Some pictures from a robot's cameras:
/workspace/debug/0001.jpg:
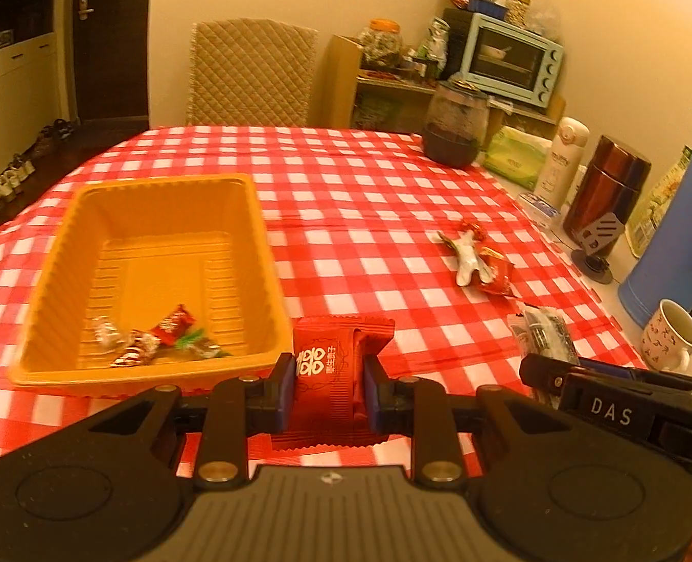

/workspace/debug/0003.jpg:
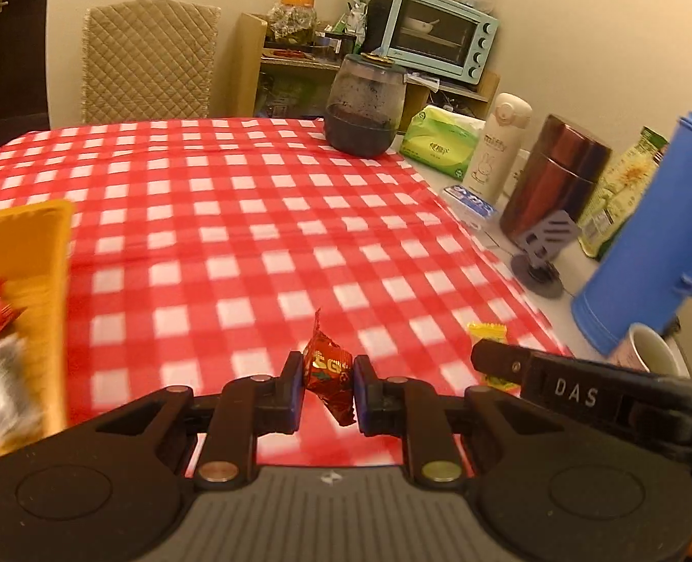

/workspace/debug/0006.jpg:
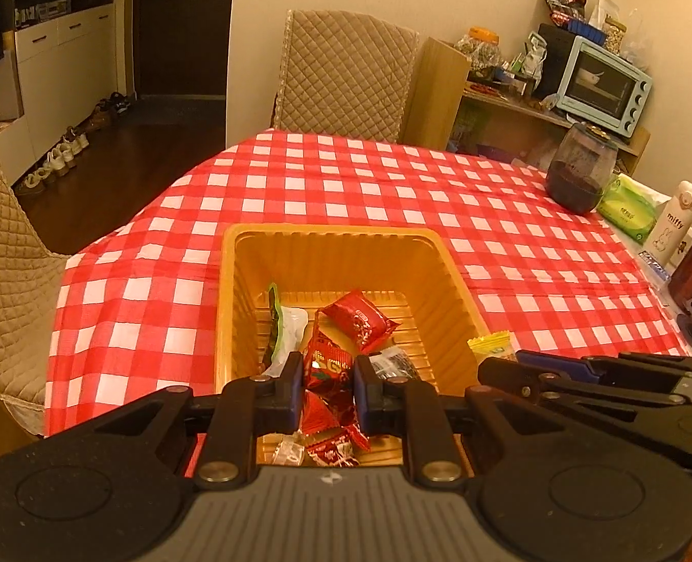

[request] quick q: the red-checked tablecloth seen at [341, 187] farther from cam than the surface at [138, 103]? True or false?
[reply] False.
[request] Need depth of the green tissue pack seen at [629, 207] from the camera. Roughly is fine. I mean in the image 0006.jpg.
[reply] Approximately 64 cm.
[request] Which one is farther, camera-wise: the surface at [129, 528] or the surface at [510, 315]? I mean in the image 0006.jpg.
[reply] The surface at [510, 315].
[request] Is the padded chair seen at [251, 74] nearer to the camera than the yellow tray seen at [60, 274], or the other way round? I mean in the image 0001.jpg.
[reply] The yellow tray.
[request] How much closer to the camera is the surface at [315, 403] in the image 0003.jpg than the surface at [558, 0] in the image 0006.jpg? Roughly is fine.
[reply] 76 cm.
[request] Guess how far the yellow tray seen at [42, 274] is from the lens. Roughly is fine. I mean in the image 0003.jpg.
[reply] Approximately 27 cm.
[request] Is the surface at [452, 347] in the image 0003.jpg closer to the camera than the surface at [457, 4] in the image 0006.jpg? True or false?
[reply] True.
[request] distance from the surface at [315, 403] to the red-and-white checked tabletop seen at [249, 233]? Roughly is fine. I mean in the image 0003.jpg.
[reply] Approximately 21 cm.
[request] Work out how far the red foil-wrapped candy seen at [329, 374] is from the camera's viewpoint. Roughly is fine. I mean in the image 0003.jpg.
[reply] Approximately 13 cm.
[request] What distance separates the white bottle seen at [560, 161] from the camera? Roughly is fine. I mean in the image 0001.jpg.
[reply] Approximately 61 cm.
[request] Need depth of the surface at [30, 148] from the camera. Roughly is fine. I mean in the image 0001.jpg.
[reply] Approximately 188 cm.
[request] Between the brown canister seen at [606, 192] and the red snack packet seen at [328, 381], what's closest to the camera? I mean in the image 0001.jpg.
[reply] The red snack packet.
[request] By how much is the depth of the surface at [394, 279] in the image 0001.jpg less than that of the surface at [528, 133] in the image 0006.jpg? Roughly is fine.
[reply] 97 cm.
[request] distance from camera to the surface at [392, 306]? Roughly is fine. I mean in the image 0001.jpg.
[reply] Approximately 40 cm.
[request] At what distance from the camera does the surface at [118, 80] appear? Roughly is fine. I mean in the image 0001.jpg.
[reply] Approximately 237 cm.
